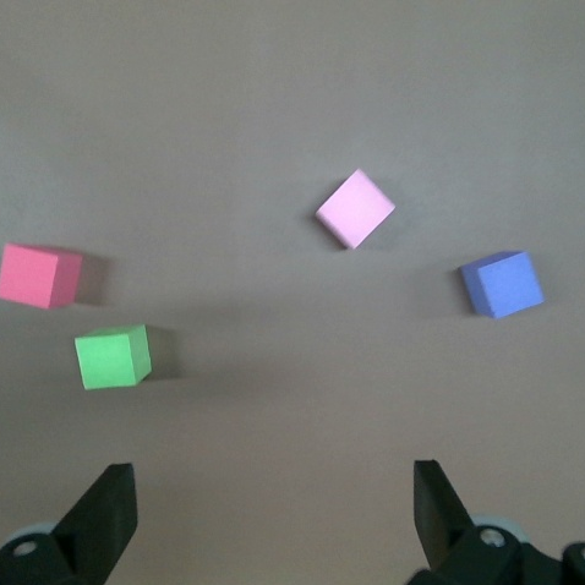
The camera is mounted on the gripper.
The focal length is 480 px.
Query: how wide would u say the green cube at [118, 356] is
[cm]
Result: Approx. 7.5 centimeters
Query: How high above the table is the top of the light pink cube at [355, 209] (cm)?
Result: Approx. 5.4 centimeters
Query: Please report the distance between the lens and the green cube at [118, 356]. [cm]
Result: Approx. 52.1 centimeters
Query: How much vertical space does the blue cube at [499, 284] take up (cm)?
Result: Approx. 6.0 centimeters
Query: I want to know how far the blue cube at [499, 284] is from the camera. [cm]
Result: Approx. 52.1 centimeters
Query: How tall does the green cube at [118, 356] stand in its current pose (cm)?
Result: Approx. 6.4 centimeters
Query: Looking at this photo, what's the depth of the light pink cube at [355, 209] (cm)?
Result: Approx. 51.6 centimeters
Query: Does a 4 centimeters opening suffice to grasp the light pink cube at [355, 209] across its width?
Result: No
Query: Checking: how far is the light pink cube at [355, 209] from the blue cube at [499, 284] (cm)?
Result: Approx. 17.9 centimeters
